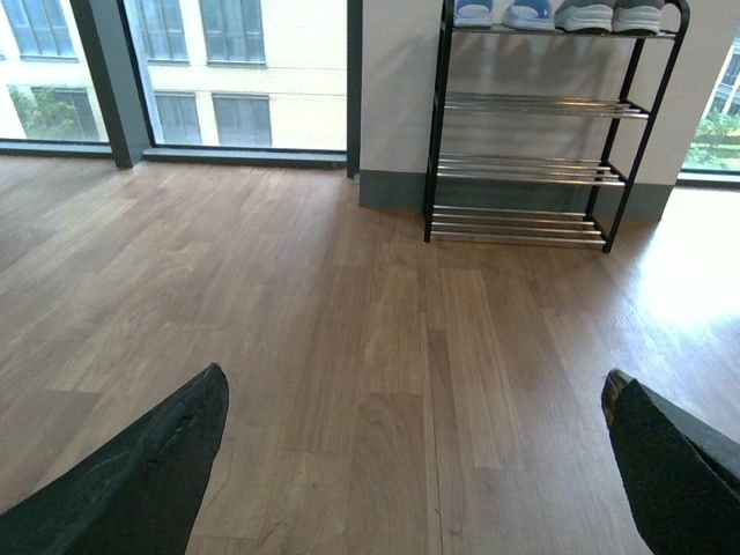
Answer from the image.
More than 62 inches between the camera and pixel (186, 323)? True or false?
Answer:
False.
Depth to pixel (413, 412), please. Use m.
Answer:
0.730 metres.
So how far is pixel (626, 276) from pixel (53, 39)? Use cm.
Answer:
201.5 centimetres.
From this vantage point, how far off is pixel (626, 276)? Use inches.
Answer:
41.8 inches.
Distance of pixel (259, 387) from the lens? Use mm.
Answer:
773 millimetres.
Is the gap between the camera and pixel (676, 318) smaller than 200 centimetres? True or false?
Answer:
True.
